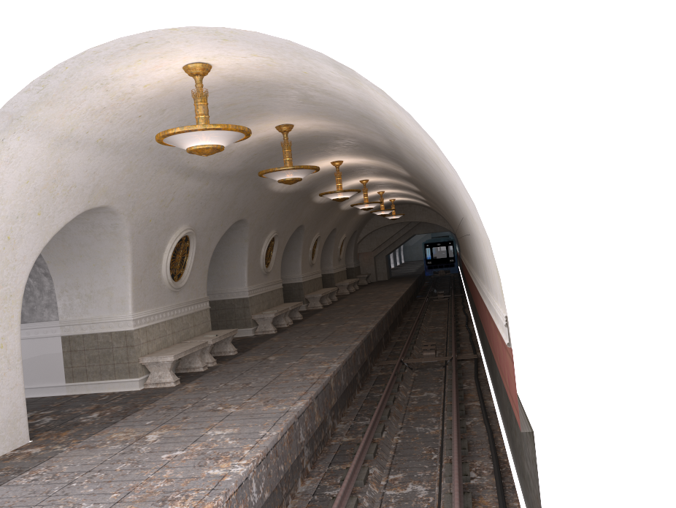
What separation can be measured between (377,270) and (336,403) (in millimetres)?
26075

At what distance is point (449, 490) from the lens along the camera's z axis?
7.63 m

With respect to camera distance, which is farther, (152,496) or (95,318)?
(95,318)

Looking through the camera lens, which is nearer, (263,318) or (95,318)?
(95,318)

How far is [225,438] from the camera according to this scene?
7.06 metres

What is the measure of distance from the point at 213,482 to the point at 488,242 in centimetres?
317

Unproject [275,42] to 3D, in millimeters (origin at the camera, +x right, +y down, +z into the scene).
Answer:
(-555, -1882, 5740)

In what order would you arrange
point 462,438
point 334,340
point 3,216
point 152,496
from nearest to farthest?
point 152,496
point 3,216
point 462,438
point 334,340

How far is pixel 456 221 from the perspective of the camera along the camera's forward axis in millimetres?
15204

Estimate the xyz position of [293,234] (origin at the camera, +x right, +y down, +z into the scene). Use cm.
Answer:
(-150, -66, 2172)

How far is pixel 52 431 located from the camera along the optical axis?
27.0 ft

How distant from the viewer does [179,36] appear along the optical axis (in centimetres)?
594

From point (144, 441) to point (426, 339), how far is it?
551 inches

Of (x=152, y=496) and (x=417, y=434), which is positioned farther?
(x=417, y=434)

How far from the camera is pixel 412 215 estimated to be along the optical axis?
3409 centimetres

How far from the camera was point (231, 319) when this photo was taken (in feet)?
54.1

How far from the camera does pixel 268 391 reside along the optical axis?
934cm

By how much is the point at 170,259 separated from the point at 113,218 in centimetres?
199

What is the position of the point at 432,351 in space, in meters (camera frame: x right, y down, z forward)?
(2.43, 2.52, 16.67)

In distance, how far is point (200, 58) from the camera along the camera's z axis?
664cm

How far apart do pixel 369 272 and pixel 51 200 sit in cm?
2896

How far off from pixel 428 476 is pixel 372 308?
1210 cm

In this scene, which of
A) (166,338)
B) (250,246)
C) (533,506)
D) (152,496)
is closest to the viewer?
(152,496)
